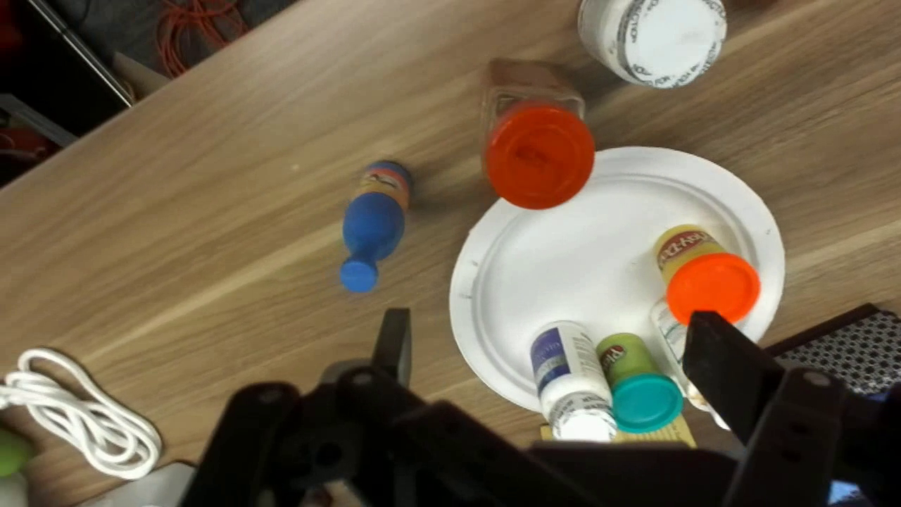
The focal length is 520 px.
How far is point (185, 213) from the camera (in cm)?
34.1
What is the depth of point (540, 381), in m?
0.341
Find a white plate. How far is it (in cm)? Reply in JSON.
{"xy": [555, 265], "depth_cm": 35.4}
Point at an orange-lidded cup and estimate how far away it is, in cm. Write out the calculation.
Pixel: (712, 280)
Edge pixels: (654, 247), (745, 315)
Span in the image = sqrt((745 - 654)^2 + (315 - 247)^2) = 114 px
Actual span ≈ 6.7 cm
Depth = focal length * actual span / span in the image = 520 * 6.7 / 114 = 30.6 cm
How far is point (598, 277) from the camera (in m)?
0.359
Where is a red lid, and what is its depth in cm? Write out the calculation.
Pixel: (539, 153)
Edge pixels: (524, 207), (556, 105)
Span in the image = sqrt((556 - 524)^2 + (207 - 105)^2) = 107 px
Actual span ≈ 4.3 cm
Depth = focal length * actual span / span in the image = 520 * 4.3 / 107 = 20.9 cm
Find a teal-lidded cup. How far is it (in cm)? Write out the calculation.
Pixel: (645, 389)
Edge pixels: (628, 333), (654, 430)
Span in the image = sqrt((654 - 628)^2 + (430 - 333)^2) = 100 px
Actual span ≈ 6.7 cm
Depth = focal length * actual span / span in the image = 520 * 6.7 / 100 = 34.8 cm
